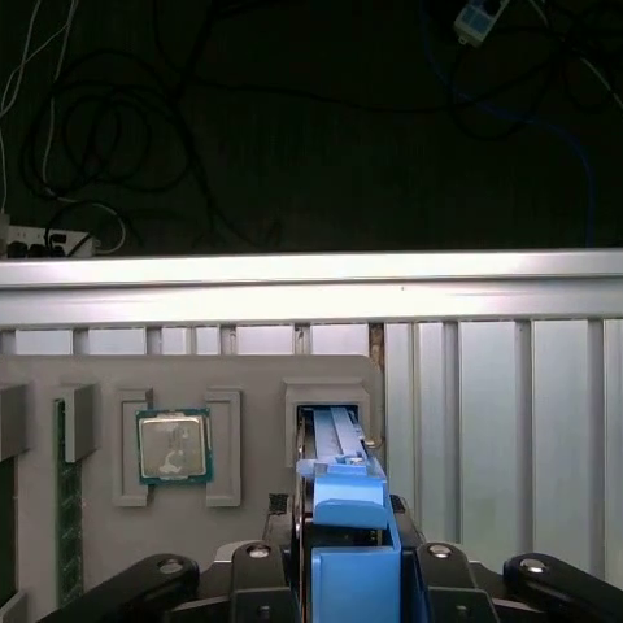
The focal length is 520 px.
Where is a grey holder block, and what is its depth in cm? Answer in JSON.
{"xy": [222, 401], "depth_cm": 26.0}
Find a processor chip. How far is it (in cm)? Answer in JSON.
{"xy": [173, 438], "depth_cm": 25.6}
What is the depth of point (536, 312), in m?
0.279
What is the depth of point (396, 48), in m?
1.096
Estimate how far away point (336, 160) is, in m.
1.101
